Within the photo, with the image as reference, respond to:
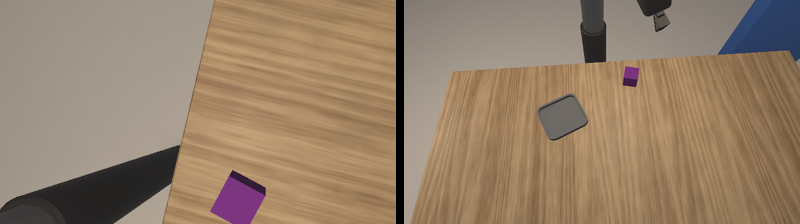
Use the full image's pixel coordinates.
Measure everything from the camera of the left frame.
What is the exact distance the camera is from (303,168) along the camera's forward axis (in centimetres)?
37.5

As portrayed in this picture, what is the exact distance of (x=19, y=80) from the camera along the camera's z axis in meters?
1.238

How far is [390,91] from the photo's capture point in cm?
35.9

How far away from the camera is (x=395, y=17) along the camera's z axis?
1.179 ft

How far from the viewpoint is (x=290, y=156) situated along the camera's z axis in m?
0.378

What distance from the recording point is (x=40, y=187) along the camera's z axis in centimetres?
122.1

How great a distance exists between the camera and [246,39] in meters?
0.389

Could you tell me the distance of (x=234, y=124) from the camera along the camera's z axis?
1.280 ft
